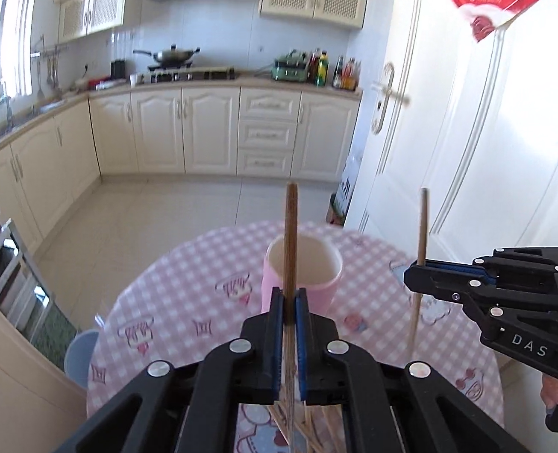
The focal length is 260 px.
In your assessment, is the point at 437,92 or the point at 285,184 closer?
the point at 437,92

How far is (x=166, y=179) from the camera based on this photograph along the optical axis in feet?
6.343

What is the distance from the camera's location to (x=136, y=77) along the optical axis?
5.063 ft

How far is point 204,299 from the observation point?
335mm

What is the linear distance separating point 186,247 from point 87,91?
222.7 cm

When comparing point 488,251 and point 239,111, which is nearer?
point 488,251

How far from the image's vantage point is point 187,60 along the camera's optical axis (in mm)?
1734

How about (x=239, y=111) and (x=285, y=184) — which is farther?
(x=285, y=184)

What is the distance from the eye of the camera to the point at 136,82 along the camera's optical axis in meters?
1.547

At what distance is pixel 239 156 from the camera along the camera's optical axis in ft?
6.041

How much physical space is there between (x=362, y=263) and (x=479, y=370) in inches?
10.38

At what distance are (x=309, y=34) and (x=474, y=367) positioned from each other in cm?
227.5

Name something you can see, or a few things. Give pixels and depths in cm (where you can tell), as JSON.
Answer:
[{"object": "darker wooden chopstick", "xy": [290, 232]}, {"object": "empty pink cup", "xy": [303, 281]}, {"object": "pink checked cloth", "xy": [185, 308], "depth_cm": 32.0}, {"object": "white door", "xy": [480, 159], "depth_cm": 41.9}]

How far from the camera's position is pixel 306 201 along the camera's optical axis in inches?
71.64

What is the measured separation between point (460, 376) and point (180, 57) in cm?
218.1

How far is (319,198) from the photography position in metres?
1.869

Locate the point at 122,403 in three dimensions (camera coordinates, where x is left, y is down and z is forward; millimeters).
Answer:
(41, 45, 48)

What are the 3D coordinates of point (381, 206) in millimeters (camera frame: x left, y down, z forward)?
(-331, -65, 812)
